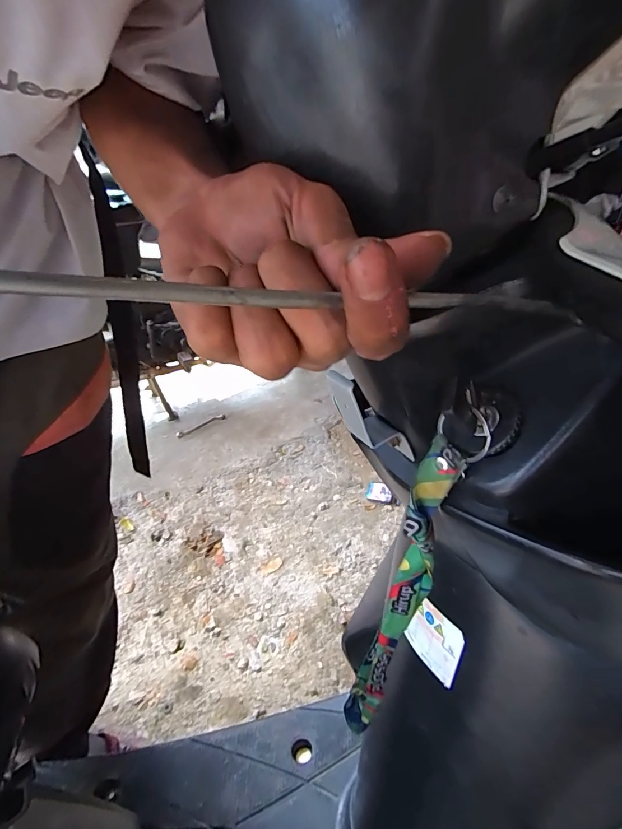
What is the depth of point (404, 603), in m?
0.268
